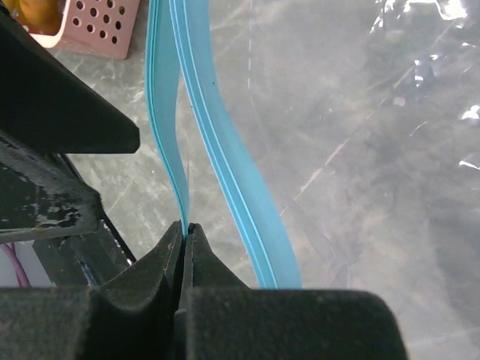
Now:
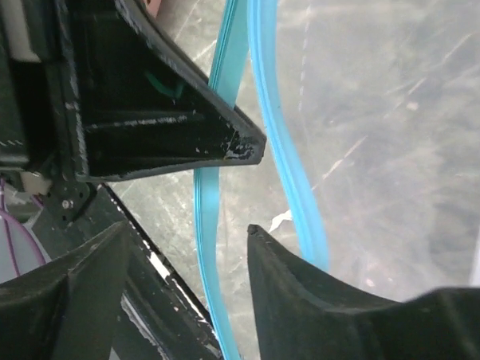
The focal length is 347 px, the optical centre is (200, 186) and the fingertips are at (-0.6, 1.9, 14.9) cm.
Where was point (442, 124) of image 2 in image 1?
[436, 121]
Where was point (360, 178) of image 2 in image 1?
[342, 187]
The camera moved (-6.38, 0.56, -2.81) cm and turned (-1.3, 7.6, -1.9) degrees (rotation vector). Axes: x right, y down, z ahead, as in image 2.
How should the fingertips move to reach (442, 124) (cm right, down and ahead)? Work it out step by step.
Same point in image 1: (436, 121)
Lens distortion: small
With the camera's turn undone = (436, 121) rotated by (1.3, -7.6, 1.9) degrees = (377, 125)
Shift in x = 377 - 442 = -65 px
Pixels from centre = 377 - 200 = 177 px
Depth = (focal length * move right - pixels from centre * move ahead) / shift = (347 * (-6.38) - 177 * (-2.81)) / (-65) = (-2213.86 - (-497.37)) / (-65) = -1716.49 / (-65) = 26.4 cm
Right of the camera ≈ 18.8 cm
Down from the camera ≈ -4.7 cm
From the fingertips = (right, down, depth) - fingertips = (18.8, -4.7, 26.4) - (-0.6, 1.9, 14.9) = (19.4, -6.6, 11.5) cm
Would closing now pinch that exact spot? no
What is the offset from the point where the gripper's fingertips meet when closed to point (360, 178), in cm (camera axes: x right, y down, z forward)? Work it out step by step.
Same point in image 1: (342, 187)
Lens distortion: small
With the camera's turn undone = (342, 187) rotated by (1.3, -7.6, 1.9) degrees = (291, 183)
Shift in x = 291 - 360 = -69 px
Pixels from centre = 291 - 200 = 91 px
Depth = (focal length * move right - pixels from centre * move ahead) / shift = (347 * (-6.38) - 91 * (-2.81)) / (-69) = (-2213.86 - (-255.71)) / (-69) = -1958.15 / (-69) = 28.4 cm
Right of the camera ≈ 13.2 cm
Down from the camera ≈ -0.7 cm
From the fingertips = (right, down, depth) - fingertips = (13.2, -0.7, 28.4) - (-0.6, 1.9, 14.9) = (13.8, -2.6, 13.5) cm
Would closing now pinch that exact spot? no
